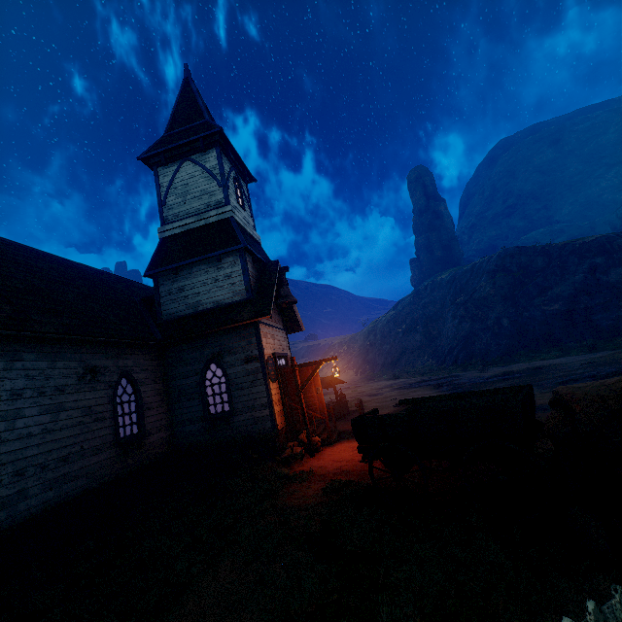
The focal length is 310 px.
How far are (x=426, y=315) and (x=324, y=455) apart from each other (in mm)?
41947

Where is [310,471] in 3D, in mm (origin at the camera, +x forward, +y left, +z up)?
(8688, 14, -4493)

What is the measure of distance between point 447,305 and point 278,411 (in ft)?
130

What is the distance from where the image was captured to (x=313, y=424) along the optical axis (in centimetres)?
1295

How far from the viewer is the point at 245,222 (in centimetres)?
1430

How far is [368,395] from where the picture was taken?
2517 cm

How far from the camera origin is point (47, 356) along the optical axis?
25.6 ft

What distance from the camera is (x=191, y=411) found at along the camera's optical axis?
37.8 ft

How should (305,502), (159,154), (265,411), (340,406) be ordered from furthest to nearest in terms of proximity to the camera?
1. (340,406)
2. (159,154)
3. (265,411)
4. (305,502)

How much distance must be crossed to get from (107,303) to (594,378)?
65.4ft

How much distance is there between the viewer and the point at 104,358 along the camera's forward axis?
9453 millimetres

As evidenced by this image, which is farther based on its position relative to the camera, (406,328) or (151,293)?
(406,328)

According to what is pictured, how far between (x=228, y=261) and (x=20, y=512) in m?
8.86

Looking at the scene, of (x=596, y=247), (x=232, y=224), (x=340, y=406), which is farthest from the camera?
(x=596, y=247)

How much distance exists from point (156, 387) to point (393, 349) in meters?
41.3

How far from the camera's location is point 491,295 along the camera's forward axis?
3569 centimetres

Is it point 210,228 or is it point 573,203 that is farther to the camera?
point 573,203

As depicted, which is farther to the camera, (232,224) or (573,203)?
(573,203)

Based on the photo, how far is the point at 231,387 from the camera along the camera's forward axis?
11.4 meters

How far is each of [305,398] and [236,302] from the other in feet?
15.0

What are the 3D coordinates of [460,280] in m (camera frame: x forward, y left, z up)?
(46.50, -22.31, 4.58)

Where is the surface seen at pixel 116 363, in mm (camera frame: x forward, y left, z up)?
(9828, 6158, -1674)

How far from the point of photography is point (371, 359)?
50.4 meters
